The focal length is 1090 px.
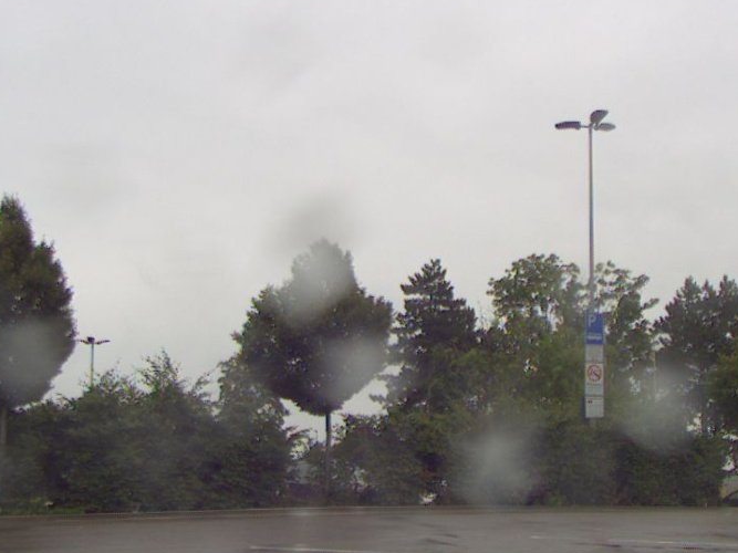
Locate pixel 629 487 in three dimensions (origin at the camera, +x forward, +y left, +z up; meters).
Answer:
(30.22, -7.25, -5.65)

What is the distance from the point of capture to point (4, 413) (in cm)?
2335

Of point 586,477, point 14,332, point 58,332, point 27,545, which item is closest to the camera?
point 27,545

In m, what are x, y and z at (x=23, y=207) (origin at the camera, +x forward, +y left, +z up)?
(23.87, 7.51, 1.43)

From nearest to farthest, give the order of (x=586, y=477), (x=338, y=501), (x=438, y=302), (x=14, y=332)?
(x=14, y=332) → (x=338, y=501) → (x=586, y=477) → (x=438, y=302)

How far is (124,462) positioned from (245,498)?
295 centimetres

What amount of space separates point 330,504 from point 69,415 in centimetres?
674

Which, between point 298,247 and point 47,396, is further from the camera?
point 298,247

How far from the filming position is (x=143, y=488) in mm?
23661

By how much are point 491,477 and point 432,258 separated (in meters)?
40.2

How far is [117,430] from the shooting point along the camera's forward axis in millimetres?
23606

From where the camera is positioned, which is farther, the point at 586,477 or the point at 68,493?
the point at 586,477

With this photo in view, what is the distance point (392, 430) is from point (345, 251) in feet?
14.7

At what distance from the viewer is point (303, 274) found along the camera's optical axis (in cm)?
2719

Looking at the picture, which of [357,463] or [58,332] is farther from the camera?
[357,463]

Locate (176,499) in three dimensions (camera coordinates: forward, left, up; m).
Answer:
(23.96, 4.33, -4.79)

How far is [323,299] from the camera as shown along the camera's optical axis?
84.2ft

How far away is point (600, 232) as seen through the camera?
3093 centimetres

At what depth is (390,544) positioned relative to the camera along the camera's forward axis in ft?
87.0

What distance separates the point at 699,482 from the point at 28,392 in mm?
19296

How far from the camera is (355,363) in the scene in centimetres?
2616

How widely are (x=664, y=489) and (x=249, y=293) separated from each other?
13.0 metres

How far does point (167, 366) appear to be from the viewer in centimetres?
2546
